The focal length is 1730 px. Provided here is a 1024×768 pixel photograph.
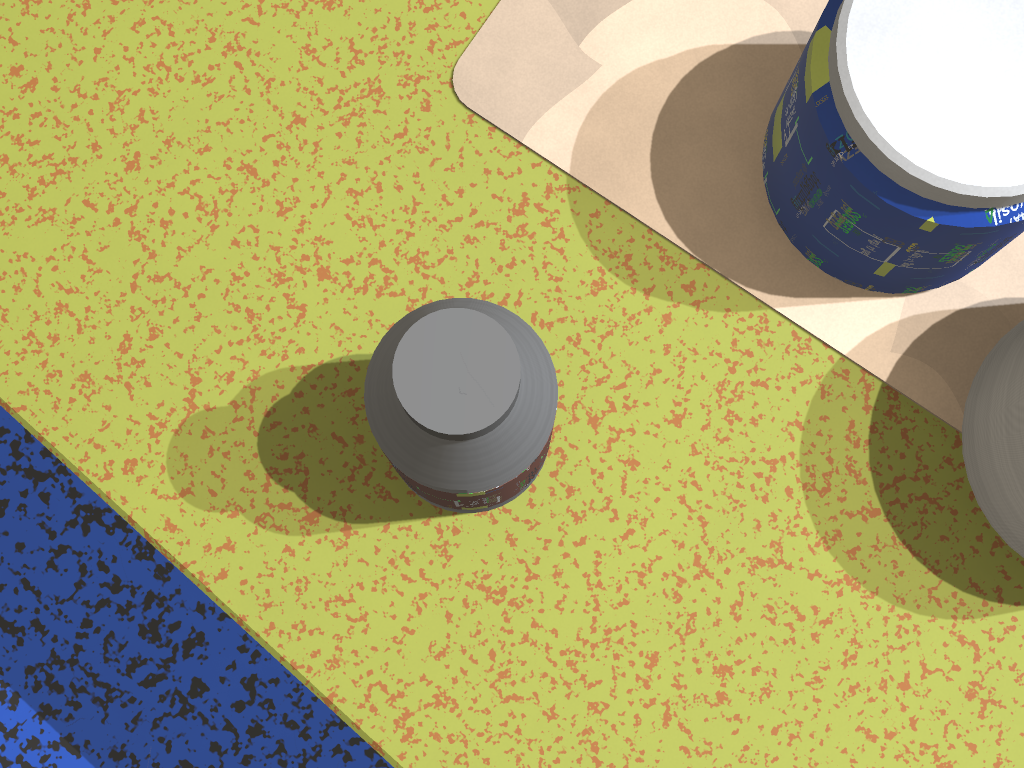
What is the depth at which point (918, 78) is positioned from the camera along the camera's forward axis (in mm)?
422

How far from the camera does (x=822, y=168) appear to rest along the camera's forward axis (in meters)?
0.457

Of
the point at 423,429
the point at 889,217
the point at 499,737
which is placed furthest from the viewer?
the point at 499,737

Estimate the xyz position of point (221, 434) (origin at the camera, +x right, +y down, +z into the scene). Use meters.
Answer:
(-0.088, 0.015, 0.524)

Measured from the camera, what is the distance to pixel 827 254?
50.7cm

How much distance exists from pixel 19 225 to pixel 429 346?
0.190 m

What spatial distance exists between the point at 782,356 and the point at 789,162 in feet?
0.224

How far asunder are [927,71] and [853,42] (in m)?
0.019

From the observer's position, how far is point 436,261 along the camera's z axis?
1.746ft

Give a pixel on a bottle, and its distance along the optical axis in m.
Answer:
(462,403), 0.402 m

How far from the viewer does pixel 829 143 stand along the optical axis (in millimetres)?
441

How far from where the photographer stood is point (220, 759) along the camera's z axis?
1.103 meters

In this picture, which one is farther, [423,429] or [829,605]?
[829,605]

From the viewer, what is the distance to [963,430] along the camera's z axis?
0.521 metres

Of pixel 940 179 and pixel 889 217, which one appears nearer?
pixel 940 179

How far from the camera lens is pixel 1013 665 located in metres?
0.515

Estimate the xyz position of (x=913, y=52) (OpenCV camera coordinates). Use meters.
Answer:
(0.098, -0.081, 0.423)

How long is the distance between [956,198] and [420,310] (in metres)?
0.136
